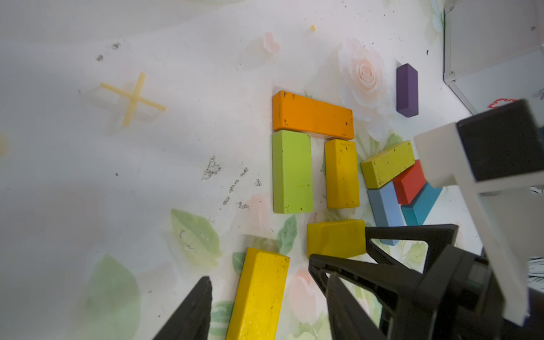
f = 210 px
Q1. how far away is the green block located at x=291, y=172 from the camera in this shot
Measure in cm. No need to be exact.
A1. Maybe 16cm.

Q2. Which sits closer to the camera, the spot at pixel x=262, y=120 or the long yellow block located at x=257, y=313, in this frame?
A2. The long yellow block located at x=257, y=313.

Q3. From the camera, how far is the amber block located at x=341, y=174 (cm)? No need to be exact.
A3. Around 19cm.

Q4. how far is the purple block located at x=407, y=90 from the orange block located at x=312, y=115 in real life
Measure in cm. No need to be exact.
A4. The distance is about 18cm.

Q5. Guess how far the olive block located at x=386, y=165 is from the lens. Measure in cm. No need to be exact.
A5. I'd estimate 23cm.

